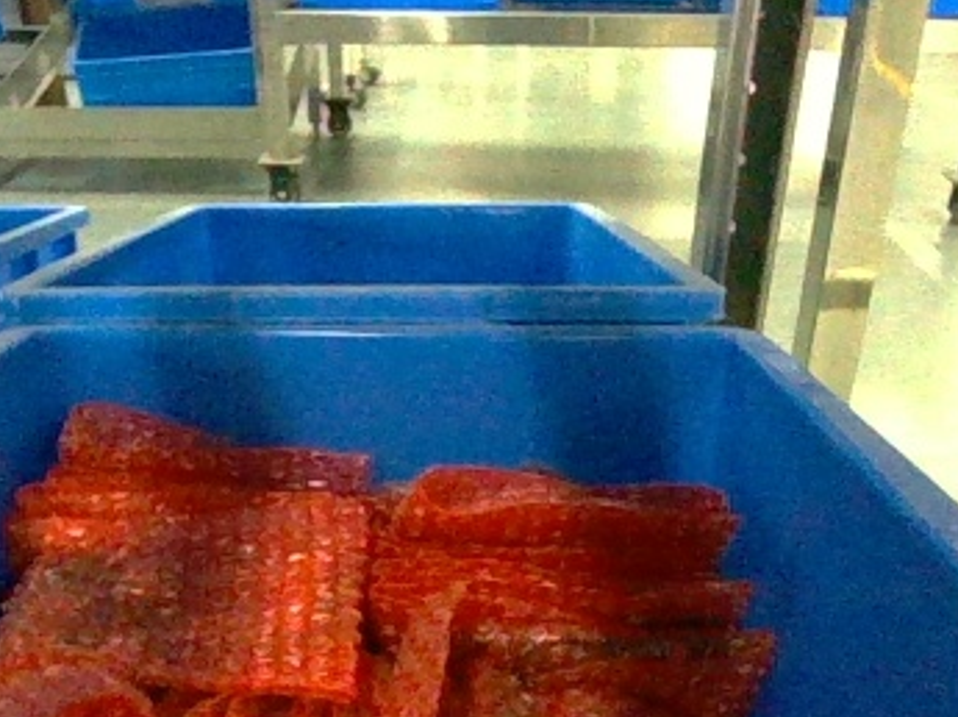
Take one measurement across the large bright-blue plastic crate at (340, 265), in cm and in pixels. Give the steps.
Real size ≈ 34.9 cm
Endpoints: (42, 270), (672, 260)
Size in the image = √((672 - 42)² + (270 - 260)²) = 630 px
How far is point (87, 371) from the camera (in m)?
0.513
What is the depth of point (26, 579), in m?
0.430
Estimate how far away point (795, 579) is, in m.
0.390
